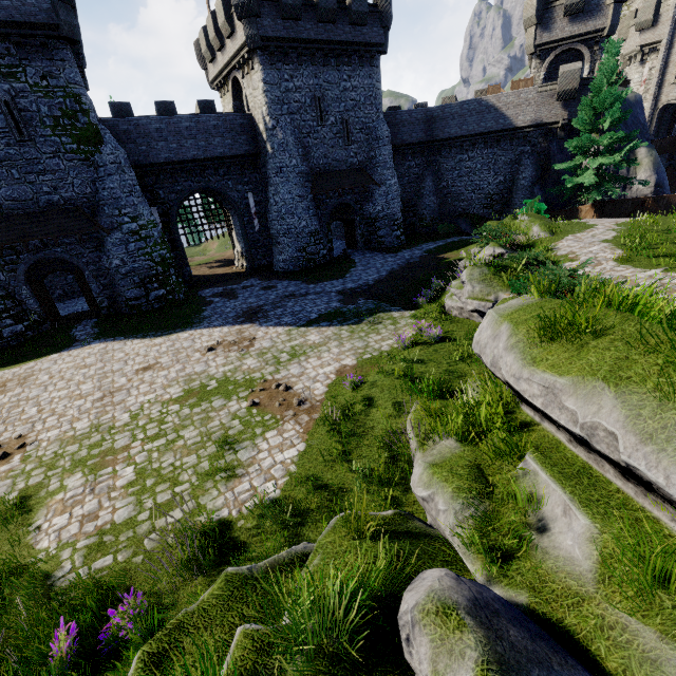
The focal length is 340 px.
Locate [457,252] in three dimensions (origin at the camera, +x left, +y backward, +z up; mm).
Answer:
(-8839, -24922, 6269)

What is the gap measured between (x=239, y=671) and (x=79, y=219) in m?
22.9

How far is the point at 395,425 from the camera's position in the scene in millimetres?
8555

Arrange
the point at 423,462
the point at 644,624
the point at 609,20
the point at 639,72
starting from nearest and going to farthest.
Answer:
the point at 644,624 → the point at 423,462 → the point at 609,20 → the point at 639,72

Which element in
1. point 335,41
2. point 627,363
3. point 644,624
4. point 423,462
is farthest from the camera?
point 335,41

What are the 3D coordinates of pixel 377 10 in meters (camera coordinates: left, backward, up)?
(-2.77, -23.67, 22.97)

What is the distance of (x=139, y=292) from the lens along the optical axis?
21.3 meters

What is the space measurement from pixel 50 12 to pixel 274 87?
1137cm

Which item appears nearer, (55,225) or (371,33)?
(55,225)

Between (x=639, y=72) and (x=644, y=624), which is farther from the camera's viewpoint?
(x=639, y=72)

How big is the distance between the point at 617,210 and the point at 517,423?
2471cm

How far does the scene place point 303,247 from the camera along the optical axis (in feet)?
84.8

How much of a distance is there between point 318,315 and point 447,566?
502 inches

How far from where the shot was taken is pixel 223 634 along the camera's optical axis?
3.77m

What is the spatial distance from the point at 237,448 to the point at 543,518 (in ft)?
22.7

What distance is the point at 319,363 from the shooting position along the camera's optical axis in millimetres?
12195

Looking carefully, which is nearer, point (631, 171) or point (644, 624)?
point (644, 624)

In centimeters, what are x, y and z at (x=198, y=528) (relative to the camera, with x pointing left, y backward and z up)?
(274, -662, -373)

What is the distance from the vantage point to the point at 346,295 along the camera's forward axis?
19.4 meters

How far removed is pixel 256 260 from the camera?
28703 millimetres

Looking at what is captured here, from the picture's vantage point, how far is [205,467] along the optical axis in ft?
27.4

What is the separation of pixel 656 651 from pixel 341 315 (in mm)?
13895

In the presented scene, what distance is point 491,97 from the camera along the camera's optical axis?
27578 millimetres
